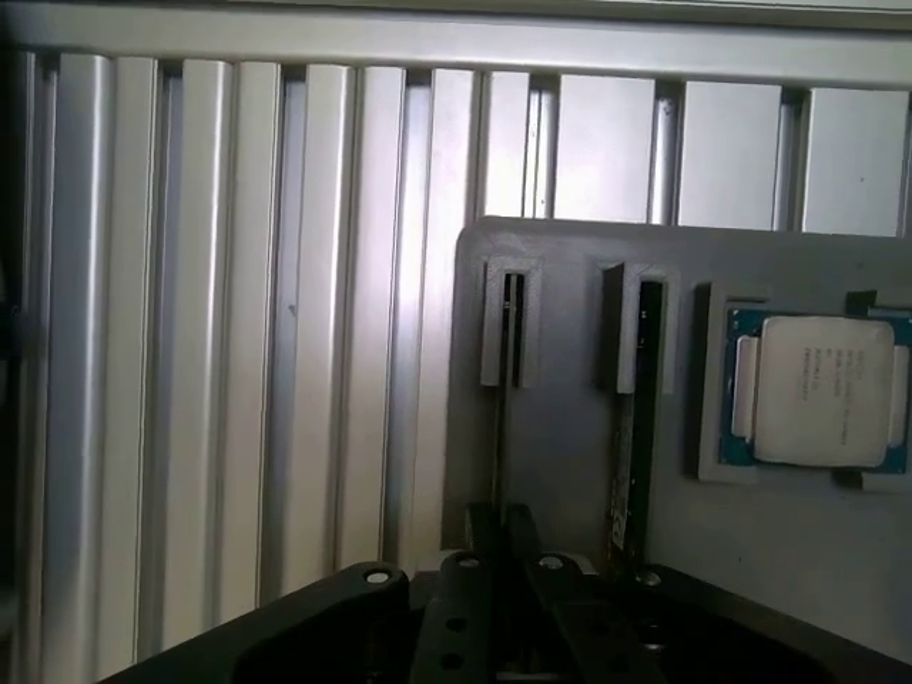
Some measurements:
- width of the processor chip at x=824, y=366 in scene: 1.6 inches
